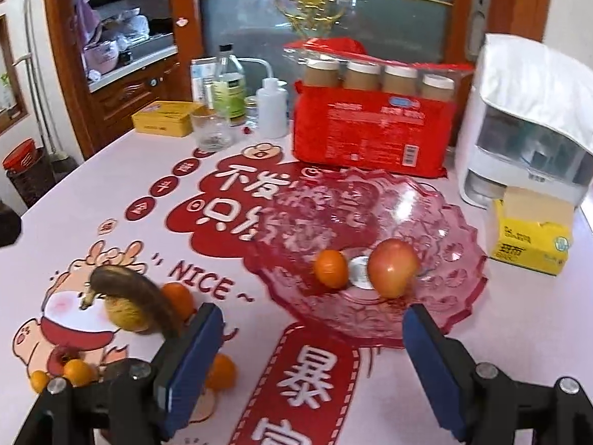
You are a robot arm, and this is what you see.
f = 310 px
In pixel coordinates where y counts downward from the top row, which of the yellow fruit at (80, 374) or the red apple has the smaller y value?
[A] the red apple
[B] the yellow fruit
[A]
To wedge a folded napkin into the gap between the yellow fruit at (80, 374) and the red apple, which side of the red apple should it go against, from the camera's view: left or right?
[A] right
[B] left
[B]
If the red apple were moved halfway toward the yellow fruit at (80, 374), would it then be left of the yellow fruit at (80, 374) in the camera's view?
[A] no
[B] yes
[A]
